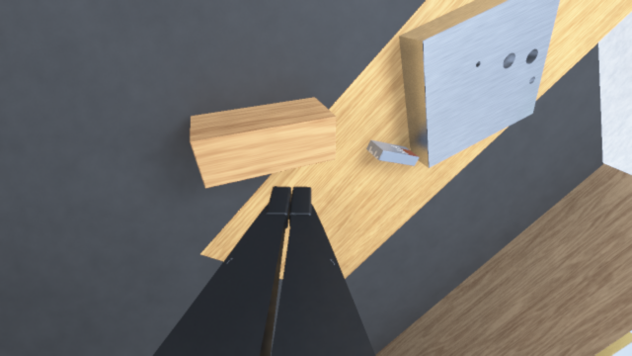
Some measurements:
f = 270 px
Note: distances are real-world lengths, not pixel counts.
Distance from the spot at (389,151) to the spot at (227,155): 0.174 m
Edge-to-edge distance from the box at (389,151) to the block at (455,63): 0.007 m
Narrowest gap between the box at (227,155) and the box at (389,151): 0.069 m
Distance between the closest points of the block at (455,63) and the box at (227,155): 0.097 m
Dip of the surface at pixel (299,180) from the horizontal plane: 0 degrees
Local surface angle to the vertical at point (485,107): 90 degrees
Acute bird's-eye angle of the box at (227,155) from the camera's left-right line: 2 degrees
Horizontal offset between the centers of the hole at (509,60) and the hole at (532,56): 0.032 m
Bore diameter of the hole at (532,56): 0.015 m
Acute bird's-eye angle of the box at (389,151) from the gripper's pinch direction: 19 degrees
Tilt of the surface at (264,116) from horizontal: 90 degrees
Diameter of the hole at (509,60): 0.015 m
